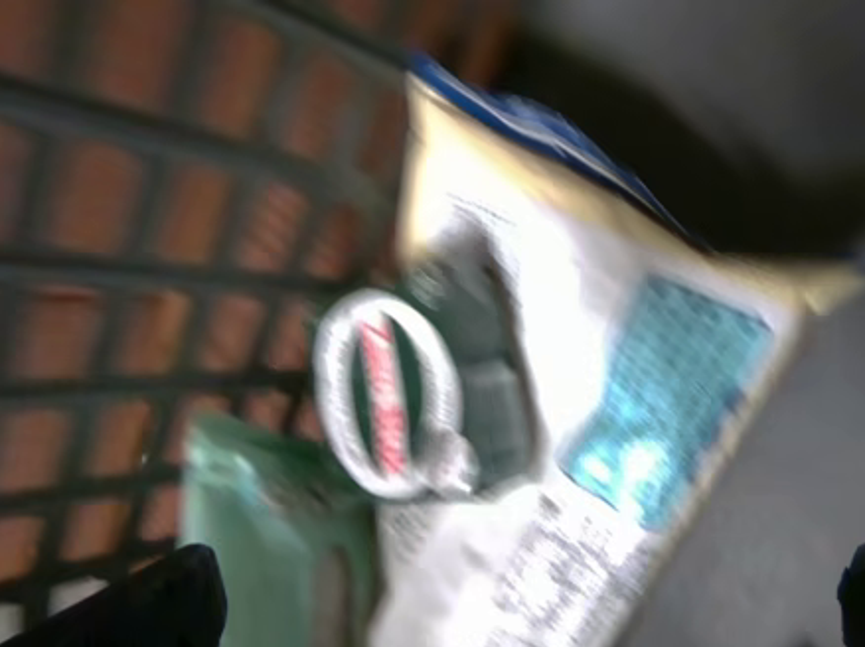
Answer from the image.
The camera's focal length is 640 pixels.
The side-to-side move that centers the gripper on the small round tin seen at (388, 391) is 3.8 centimetres left.
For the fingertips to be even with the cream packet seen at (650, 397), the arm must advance 6.6 centimetres.
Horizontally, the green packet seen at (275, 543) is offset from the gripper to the left.
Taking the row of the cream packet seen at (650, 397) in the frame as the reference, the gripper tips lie below it.
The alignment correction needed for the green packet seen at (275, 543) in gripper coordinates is 7.5 centimetres left and 6.3 centimetres down.
